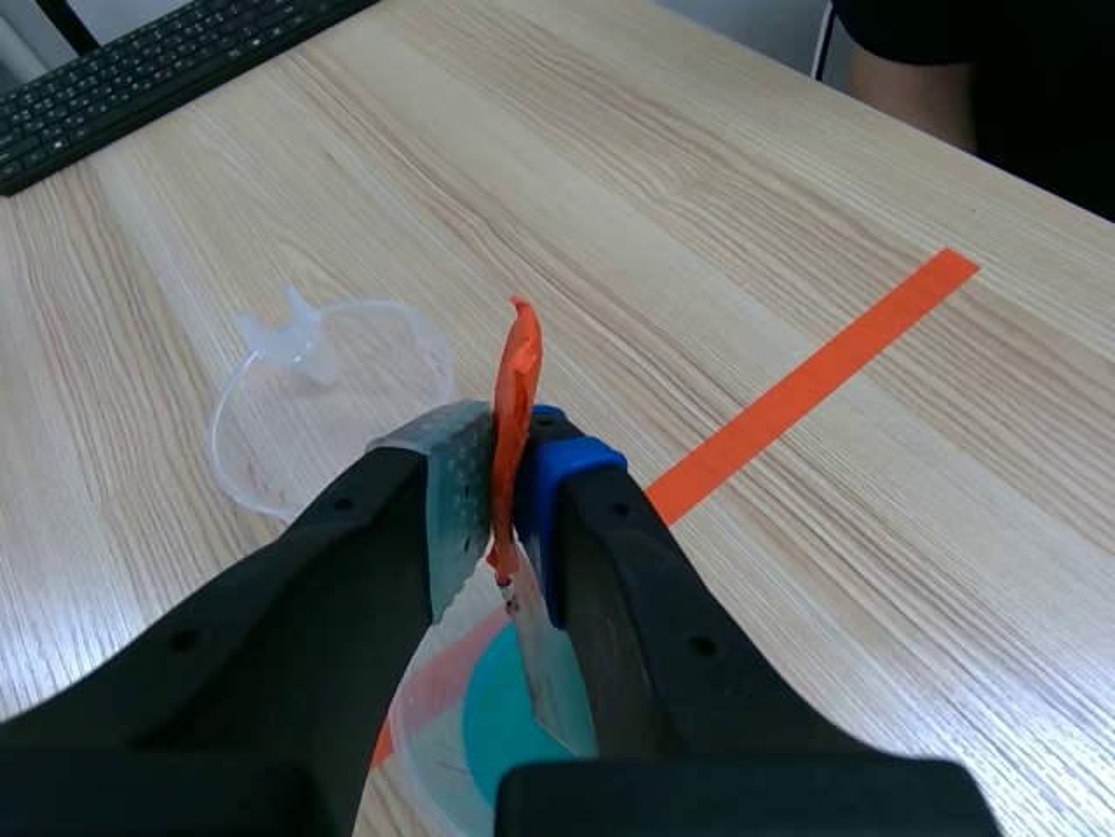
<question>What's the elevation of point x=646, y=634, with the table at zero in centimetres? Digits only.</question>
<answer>21.0</answer>
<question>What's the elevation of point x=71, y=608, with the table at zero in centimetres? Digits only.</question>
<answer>0.0</answer>
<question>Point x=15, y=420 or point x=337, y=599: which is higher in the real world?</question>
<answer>point x=337, y=599</answer>
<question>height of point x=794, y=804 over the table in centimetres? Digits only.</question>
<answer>22.8</answer>
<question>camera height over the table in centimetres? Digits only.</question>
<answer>28.0</answer>
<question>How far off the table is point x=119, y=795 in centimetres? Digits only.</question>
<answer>23.6</answer>
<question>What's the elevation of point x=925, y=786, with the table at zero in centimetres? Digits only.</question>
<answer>22.5</answer>
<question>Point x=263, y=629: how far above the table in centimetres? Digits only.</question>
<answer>21.9</answer>
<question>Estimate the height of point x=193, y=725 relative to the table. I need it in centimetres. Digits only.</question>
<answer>22.5</answer>
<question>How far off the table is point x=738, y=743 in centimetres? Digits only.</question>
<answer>21.7</answer>
